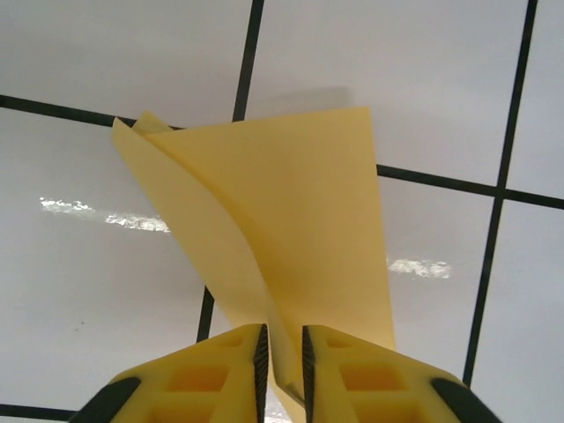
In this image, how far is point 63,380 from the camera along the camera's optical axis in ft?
0.38

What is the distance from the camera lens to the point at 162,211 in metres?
0.12

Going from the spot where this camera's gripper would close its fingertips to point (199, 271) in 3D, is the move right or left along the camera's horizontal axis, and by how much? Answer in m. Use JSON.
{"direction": "left", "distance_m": 0.029}

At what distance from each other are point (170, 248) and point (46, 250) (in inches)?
1.59

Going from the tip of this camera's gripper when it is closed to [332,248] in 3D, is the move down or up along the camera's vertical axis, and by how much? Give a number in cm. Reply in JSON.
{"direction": "up", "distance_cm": 2.2}

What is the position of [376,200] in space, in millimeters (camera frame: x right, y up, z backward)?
(34, 5, -122)

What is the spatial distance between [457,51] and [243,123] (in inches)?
3.25

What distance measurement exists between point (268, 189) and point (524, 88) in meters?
0.10

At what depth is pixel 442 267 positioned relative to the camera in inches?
5.03

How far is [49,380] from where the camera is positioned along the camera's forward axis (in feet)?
0.38

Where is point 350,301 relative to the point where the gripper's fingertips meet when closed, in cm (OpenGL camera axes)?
(2.3, 0.3, -2.8)

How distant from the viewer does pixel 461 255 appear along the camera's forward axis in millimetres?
128

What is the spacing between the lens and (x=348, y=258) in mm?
121

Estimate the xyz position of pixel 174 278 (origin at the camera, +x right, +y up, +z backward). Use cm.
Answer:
(-3.6, -2.2, -11.8)

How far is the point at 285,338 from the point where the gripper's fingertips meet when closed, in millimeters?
22

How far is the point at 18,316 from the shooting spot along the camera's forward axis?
4.49 inches

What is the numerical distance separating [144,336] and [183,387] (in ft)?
0.18

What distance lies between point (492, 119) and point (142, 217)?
0.13 m

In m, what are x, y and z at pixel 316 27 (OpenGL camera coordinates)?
(0.013, 0.065, -0.120)

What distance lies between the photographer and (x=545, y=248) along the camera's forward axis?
132mm

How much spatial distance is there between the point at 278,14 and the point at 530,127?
0.10 metres

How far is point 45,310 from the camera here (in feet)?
0.38
